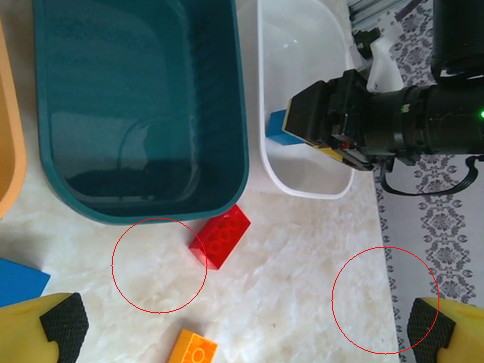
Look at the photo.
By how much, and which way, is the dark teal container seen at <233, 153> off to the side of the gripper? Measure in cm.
1.3 to the left
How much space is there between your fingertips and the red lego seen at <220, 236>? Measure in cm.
23.5
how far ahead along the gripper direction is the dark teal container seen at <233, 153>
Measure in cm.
22.1
